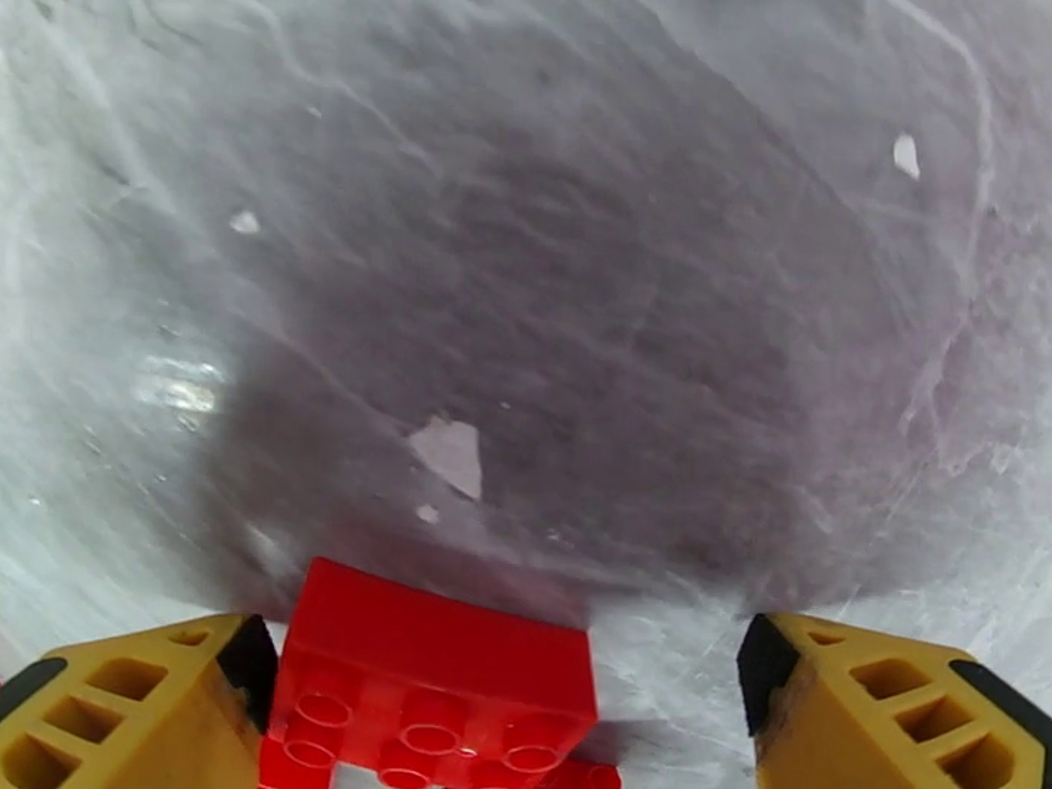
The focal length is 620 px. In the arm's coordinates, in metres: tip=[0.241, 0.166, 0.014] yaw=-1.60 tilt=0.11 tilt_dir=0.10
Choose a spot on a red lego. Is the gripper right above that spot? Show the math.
Red lego: at (422, 689)
Where the gripper would land: (515, 654)
Offset right in the image ≈ -0.013 m
Offset up in the image ≈ 0.007 m (measured in the arm's xy plane; from this camera angle, the point appears below the landing spot)
Image right, in the arm's axes = (cos(yaw), sin(yaw)) = (cos(-1.60), sin(-1.60)) = (-0.029, -1.000)
Image up, in the arm's axes = (-sin(yaw), cos(yaw)) = (1.000, -0.029)
Move = offset right × image right + offset up × image up = -0.013 × (-0.029, -1.000) + 0.007 × (1.000, -0.029) = (0.007, 0.013) m
Goal = tip + move = (0.241, 0.166) + (0.007, 0.013) = (0.248, 0.179) m
Distance to move = √(0.007² + 0.013²) = 0.015 m
Lined up (within 0.02 m)? 0.015 < 0.02, so yes
